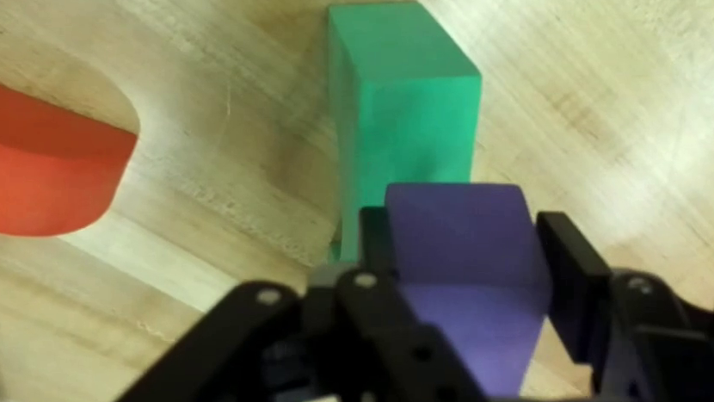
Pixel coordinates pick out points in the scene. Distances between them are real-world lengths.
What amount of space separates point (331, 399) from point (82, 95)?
0.726ft

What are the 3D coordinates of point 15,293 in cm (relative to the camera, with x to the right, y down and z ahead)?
(-15.9, 4.3, 29.4)

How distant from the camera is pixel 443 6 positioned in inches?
9.82

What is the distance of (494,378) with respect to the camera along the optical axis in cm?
16.3

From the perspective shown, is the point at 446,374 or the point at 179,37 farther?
the point at 179,37

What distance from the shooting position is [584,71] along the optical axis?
0.276 m

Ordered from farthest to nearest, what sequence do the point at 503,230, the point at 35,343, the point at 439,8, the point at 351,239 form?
the point at 35,343
the point at 439,8
the point at 351,239
the point at 503,230

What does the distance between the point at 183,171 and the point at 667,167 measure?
23.3 centimetres

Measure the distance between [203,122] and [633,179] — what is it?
210 mm

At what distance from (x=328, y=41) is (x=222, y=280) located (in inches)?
5.16

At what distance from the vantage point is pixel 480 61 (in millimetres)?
265

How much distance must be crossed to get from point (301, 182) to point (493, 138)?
90 millimetres

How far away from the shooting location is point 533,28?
0.261 metres

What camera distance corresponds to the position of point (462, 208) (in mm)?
166

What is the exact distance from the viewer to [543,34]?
0.862 feet

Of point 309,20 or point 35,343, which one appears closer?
point 309,20

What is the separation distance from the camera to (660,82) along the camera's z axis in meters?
0.285

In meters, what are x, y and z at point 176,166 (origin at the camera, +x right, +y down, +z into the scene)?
(-0.078, -0.015, 0.271)

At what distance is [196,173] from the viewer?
275 millimetres

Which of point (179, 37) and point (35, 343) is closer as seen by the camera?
point (179, 37)

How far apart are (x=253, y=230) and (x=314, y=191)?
0.035 metres

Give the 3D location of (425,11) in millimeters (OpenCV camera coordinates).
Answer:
(25, -70, 232)

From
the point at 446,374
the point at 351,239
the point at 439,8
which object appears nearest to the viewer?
the point at 446,374
